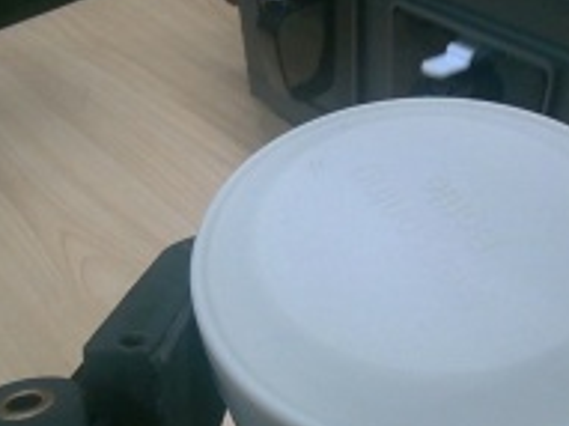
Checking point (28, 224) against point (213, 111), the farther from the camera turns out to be point (213, 111).
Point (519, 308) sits 6.9 centimeters from the camera.
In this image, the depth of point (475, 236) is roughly 7.7 centimeters.
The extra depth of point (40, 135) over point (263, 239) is 38.5 centimeters.
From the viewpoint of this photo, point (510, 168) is 8.5 centimeters away.
